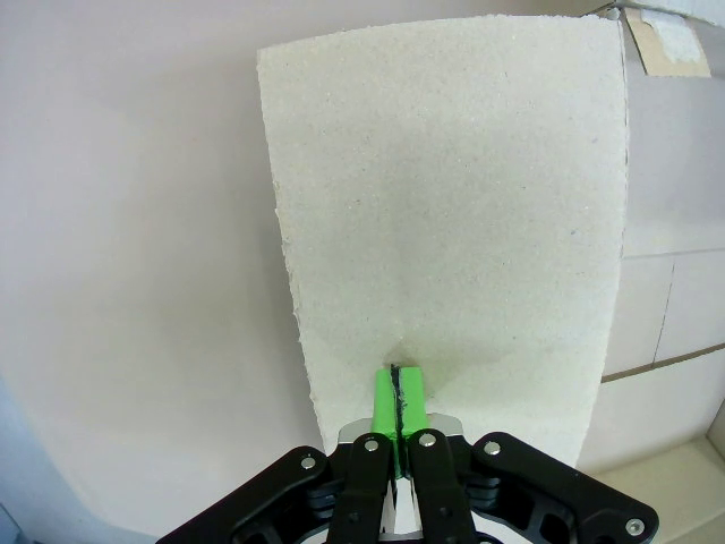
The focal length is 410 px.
measured depth of the point at x=110, y=467: 331 millimetres
the point at x=112, y=210 depth from viewpoint: 230 millimetres
Euclidean the point at x=84, y=456–the point at x=110, y=467: 34 millimetres
camera-nearest of the point at x=64, y=507 and the point at x=84, y=456: The point at x=84, y=456
straight-line distance the point at x=232, y=333 to the point at x=137, y=112: 153 millimetres
measured depth of the point at x=137, y=112: 206 millimetres
the point at x=232, y=333 depth value: 261 millimetres
